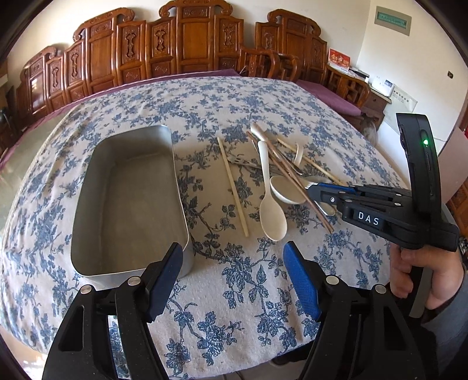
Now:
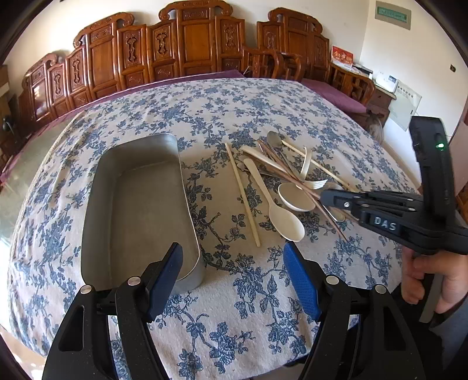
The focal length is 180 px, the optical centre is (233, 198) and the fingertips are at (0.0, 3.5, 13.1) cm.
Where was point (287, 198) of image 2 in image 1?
[279, 191]
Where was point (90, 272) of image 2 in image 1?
[81, 259]
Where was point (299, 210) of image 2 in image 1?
[290, 203]
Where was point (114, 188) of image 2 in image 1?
[108, 178]
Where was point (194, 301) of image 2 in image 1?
[183, 289]
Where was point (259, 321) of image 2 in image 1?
[248, 312]
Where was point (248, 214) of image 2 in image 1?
[237, 205]
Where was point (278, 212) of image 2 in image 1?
[268, 204]
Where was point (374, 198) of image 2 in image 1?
[363, 192]
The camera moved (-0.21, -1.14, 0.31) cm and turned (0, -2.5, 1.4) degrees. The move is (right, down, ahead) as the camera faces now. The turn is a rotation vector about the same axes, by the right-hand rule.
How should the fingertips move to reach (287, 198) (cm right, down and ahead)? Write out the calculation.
Match in image 1: (279, 191)
Lens distortion: small
Without the rotation = (279, 191) rotated by (0, 2.5, -1.4) degrees = (287, 190)
Parallax in y = 190 − 198 = -8 px, too small to triangulate
Depth by eye ≈ 21.5 cm
Right of the camera ≈ 6.7 cm
Down from the camera ≈ 0.0 cm
From the fingertips = (right, down, depth) − fingertips = (6.7, 0.0, 21.5) − (0.0, 3.5, 13.1) = (6.7, -3.5, 8.4) cm
Between the fingers? no
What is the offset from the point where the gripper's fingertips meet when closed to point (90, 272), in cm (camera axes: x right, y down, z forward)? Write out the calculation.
Match in image 1: (81, 259)
Lens distortion: too large to triangulate
Depth by eye ≈ 12.4 cm
Right of the camera ≈ -14.1 cm
Down from the camera ≈ 7.2 cm
From the fingertips = (right, down, depth) − fingertips = (-14.1, 7.2, 12.4) − (0.0, 3.5, 13.1) = (-14.1, 3.7, -0.7) cm
Between the fingers? no
